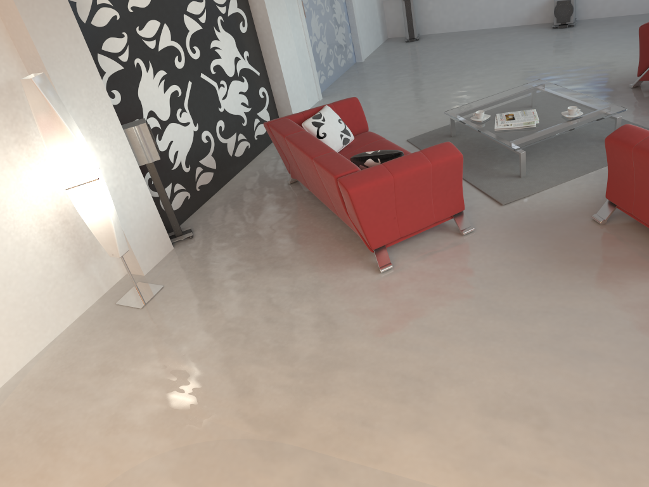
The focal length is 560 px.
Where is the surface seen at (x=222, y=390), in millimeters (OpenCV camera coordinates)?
(-616, 889, 3404)

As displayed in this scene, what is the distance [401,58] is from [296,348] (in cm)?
594

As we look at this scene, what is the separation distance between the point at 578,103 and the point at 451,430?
352 centimetres

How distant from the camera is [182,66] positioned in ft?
17.0

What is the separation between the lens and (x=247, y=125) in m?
6.13

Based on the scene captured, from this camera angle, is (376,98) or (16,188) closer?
(16,188)

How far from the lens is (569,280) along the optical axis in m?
3.57

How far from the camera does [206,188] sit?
5.61m

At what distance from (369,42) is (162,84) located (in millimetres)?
4678

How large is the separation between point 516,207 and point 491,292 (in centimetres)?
105

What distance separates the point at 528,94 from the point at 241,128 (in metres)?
2.93

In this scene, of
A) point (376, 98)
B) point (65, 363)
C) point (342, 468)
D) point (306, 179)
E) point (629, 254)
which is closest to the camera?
point (342, 468)

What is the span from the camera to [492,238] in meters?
4.12

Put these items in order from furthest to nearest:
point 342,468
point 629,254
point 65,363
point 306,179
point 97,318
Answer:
1. point 306,179
2. point 97,318
3. point 65,363
4. point 629,254
5. point 342,468

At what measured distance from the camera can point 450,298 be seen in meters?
3.67

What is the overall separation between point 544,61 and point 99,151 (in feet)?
17.7

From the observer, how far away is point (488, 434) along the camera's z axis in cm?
277

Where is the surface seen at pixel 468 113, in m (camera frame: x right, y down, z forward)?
(1.37, -1.24, 5.37)

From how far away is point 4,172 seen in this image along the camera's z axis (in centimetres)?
377

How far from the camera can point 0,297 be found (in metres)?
3.81

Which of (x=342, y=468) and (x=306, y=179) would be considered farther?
(x=306, y=179)

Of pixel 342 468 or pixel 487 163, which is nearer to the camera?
pixel 342 468

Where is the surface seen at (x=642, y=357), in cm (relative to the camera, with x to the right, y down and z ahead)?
(168, 60, 297)
